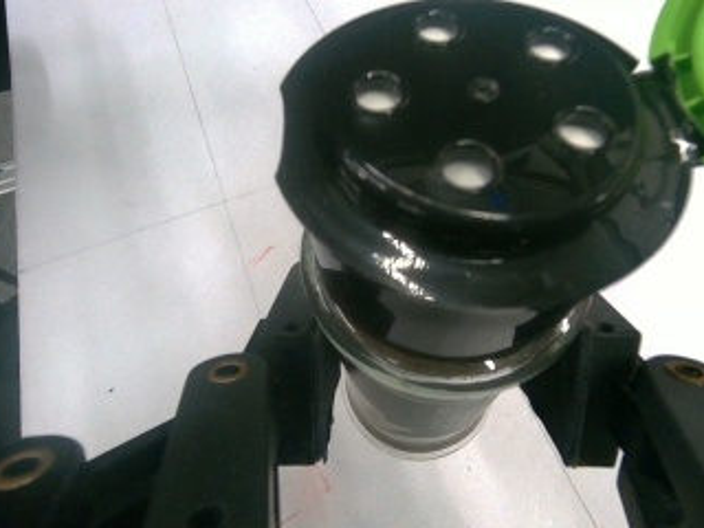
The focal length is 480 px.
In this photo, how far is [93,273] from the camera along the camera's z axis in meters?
0.242

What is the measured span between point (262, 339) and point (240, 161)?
21.1 cm

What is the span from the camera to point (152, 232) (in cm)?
25.1

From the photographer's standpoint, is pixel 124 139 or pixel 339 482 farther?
pixel 124 139

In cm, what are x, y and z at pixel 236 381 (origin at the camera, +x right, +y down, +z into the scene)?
(-1.6, 1.6, 6.6)

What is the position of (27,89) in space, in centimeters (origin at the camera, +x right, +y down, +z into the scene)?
(-20.4, -11.0, 31.2)

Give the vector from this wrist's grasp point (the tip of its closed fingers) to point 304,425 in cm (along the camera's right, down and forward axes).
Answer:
(-2.4, 1.7, -3.5)

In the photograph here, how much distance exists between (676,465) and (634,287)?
179mm

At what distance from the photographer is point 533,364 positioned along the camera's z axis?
0.065 m

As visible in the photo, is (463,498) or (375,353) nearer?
(375,353)

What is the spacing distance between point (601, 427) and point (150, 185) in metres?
0.252

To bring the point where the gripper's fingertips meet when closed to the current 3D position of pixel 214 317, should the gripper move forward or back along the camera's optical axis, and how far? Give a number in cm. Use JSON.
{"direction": "forward", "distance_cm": 11.2}

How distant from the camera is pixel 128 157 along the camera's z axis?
27.7 cm

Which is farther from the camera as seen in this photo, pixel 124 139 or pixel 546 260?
pixel 124 139

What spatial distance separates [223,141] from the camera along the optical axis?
0.906 ft

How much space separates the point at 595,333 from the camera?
7.1 centimetres

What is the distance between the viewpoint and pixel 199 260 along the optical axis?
0.239 meters

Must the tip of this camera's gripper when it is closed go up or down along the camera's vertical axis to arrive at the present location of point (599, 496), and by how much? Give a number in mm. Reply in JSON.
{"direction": "down", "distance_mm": 78}

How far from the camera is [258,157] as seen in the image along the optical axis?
268mm

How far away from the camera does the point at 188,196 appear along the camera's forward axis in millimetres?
259

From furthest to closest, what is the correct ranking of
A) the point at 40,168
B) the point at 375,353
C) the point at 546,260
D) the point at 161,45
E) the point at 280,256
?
the point at 161,45 → the point at 40,168 → the point at 280,256 → the point at 375,353 → the point at 546,260

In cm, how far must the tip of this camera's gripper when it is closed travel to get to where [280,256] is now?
13.5

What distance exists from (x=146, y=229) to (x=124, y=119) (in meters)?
0.085

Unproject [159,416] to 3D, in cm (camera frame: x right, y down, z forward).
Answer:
(-8.0, 6.4, 20.4)

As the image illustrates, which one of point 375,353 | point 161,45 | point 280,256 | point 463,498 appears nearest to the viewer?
point 375,353

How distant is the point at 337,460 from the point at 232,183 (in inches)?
6.01
